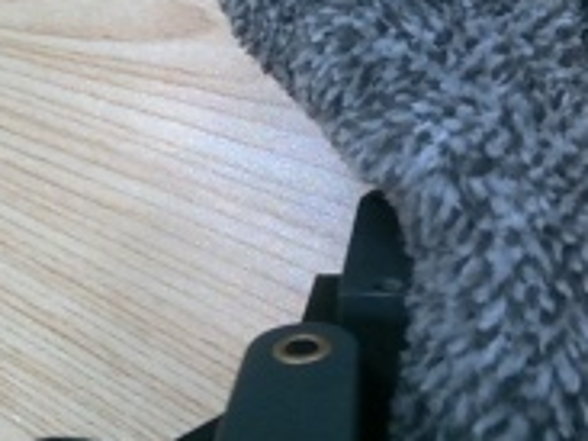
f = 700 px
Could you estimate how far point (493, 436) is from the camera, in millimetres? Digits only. 62
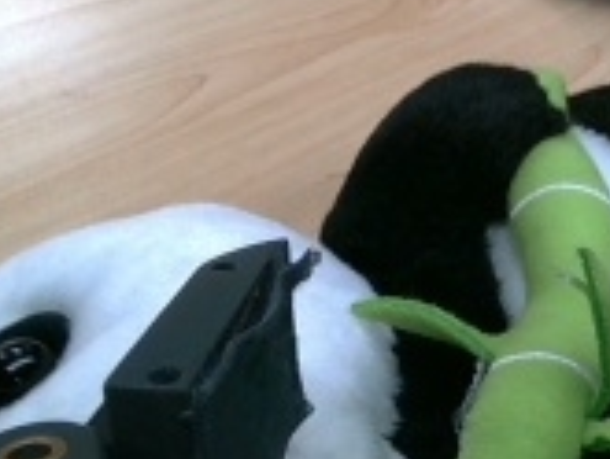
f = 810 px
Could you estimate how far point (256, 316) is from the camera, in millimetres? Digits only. 91
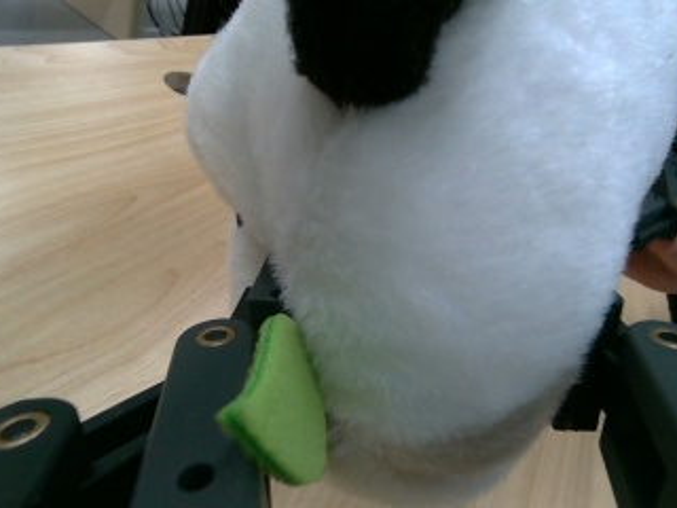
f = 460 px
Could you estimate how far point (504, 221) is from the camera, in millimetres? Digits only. 72
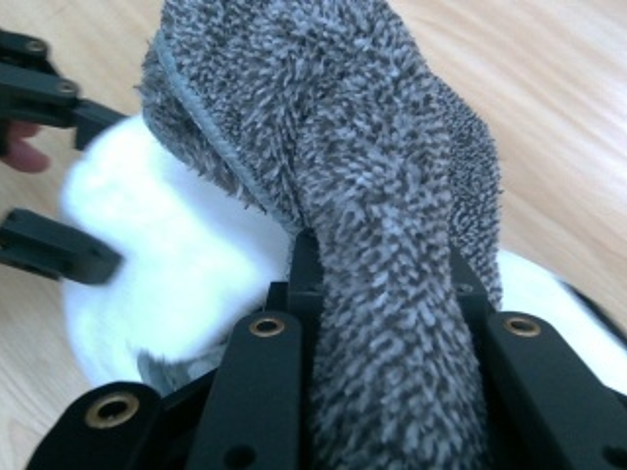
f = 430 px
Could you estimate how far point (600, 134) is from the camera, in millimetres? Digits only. 240
